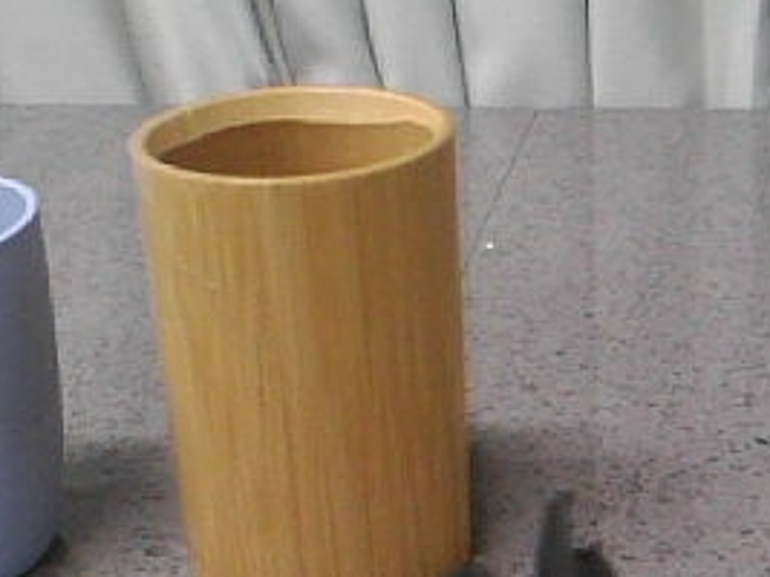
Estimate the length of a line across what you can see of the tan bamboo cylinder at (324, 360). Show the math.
Real size ≈ 7.5 cm
Endpoints: (167, 382), (461, 341)
Apparent size = √((461 - 167)² + (382 - 341)²) = 297 px
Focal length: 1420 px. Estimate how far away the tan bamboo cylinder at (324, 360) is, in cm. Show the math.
Distance from the camera = focal length · real size / apparent size = 1420 · 7.5 / 297 = 35.9 cm
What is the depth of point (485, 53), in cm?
80.0
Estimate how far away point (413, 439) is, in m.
0.36
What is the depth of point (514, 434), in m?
0.47
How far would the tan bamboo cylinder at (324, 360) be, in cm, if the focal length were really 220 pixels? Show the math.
Distance from the camera = focal length · real size / apparent size = 220 · 7.5 / 297 = 5.6 cm
